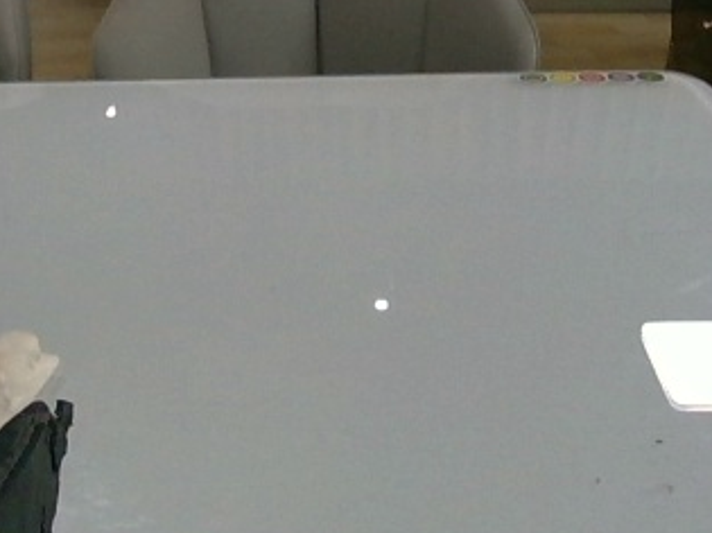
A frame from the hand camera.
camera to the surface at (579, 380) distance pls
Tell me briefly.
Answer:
Depth: 50.9 centimeters.
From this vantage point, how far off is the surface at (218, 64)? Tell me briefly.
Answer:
Roughly 100.5 centimeters from the viewpoint.
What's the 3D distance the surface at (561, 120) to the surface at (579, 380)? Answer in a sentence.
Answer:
It's about 35.4 centimeters.
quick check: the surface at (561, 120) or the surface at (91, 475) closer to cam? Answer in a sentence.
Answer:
Pretty sure it's the surface at (91, 475).
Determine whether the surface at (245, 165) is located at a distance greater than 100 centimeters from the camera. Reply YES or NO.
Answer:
NO
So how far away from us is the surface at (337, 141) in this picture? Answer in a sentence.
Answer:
The surface at (337, 141) sits about 76.7 centimeters away.
